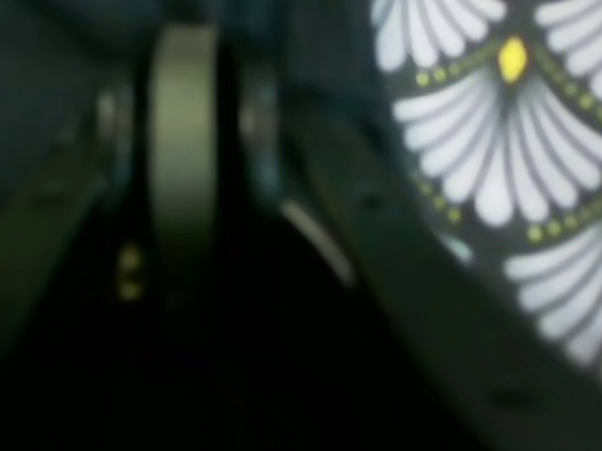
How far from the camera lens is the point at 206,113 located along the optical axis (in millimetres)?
97

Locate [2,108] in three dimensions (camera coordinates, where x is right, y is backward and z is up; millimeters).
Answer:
(-47, -113, 18)

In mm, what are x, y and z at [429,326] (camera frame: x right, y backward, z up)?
(11, -69, -9)

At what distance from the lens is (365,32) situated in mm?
118

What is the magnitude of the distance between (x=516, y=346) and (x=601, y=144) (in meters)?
0.061

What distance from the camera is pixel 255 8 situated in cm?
11.1

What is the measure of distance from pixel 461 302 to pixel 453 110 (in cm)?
5.4

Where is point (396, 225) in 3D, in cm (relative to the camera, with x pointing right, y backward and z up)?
(1.0, -8.1, 0.0)

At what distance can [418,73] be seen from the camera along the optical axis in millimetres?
120

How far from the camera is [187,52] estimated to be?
0.326 feet

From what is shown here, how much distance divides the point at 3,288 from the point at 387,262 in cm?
3.7

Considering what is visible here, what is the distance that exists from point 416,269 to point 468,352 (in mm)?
11

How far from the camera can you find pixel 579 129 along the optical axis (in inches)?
4.68

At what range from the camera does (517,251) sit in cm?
11.7

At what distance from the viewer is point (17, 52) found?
11.4 cm

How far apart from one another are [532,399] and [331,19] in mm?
70

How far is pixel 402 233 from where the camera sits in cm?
8.1
